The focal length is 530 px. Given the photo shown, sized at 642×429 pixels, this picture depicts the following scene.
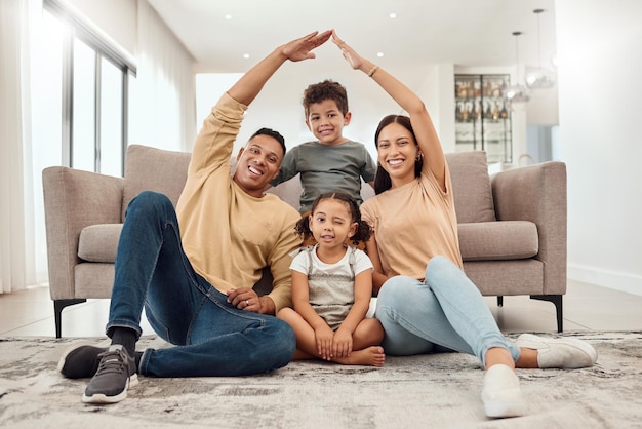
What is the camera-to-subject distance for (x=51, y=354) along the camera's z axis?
63.8 inches

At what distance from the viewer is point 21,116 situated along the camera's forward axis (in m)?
3.62

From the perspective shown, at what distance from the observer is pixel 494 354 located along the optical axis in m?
1.09

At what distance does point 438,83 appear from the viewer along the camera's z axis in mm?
7262

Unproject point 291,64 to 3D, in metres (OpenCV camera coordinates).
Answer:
(-0.42, -2.14, 7.56)

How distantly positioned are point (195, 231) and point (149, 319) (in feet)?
0.89

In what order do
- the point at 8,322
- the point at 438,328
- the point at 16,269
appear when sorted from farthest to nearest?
the point at 16,269 > the point at 8,322 > the point at 438,328

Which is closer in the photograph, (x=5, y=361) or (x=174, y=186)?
(x=5, y=361)

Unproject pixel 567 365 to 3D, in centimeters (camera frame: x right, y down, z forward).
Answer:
(64, 39, 137)

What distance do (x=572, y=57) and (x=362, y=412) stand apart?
380 centimetres

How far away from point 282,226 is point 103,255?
81 cm

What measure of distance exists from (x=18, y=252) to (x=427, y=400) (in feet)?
10.8

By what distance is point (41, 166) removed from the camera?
405 centimetres

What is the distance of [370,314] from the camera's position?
1525mm

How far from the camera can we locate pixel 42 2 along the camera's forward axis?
409 cm

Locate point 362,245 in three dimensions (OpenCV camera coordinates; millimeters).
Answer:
(129, 97, 1642)

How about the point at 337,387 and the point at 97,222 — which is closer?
the point at 337,387

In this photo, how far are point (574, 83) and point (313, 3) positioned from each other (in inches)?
104

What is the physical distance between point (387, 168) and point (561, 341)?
0.69 m

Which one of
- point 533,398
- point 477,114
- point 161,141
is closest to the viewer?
point 533,398

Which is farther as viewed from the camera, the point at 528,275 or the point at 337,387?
the point at 528,275

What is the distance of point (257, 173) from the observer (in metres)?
1.62

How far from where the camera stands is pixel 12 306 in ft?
9.39
